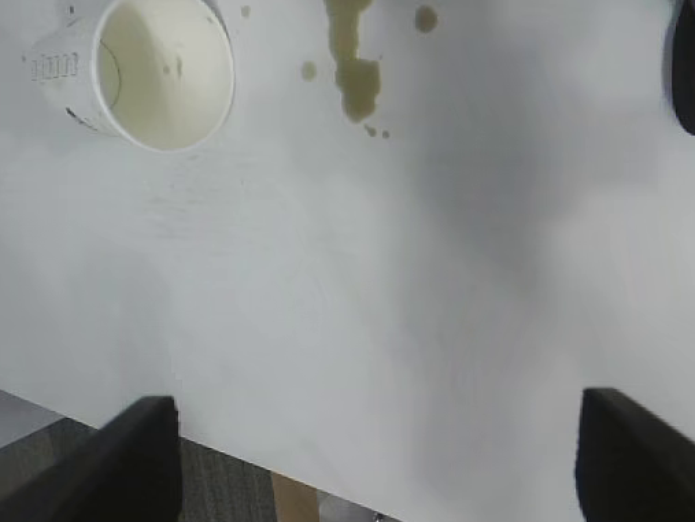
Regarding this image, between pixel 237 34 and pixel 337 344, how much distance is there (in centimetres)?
18.3

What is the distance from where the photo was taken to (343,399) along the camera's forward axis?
409 millimetres

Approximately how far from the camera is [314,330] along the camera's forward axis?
1.351ft

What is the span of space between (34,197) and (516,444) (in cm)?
40.3

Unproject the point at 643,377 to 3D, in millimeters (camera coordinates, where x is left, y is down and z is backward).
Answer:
(-129, 51, -305)

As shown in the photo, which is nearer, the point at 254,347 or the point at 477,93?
the point at 477,93

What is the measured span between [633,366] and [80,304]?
0.409 metres

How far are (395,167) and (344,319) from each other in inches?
3.71

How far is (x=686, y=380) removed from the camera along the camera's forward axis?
295 millimetres

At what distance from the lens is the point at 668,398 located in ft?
0.987

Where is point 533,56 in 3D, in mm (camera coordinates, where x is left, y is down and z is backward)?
(-80, -88, -301)

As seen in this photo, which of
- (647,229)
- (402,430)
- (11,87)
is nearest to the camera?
(647,229)

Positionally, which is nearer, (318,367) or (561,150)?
(561,150)

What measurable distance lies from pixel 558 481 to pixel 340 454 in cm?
13.4

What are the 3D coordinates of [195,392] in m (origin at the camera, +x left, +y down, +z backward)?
(0.105, 0.091, -0.490)

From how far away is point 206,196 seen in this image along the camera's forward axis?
44.1 cm

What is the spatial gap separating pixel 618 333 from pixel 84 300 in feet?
1.298

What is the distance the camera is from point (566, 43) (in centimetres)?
29.2

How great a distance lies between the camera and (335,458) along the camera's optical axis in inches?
16.70

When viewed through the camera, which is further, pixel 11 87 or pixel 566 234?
pixel 11 87

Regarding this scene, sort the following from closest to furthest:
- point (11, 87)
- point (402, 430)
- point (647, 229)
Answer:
point (647, 229) < point (402, 430) < point (11, 87)

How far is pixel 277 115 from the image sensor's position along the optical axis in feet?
1.292

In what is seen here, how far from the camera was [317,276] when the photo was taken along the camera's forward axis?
0.402 meters
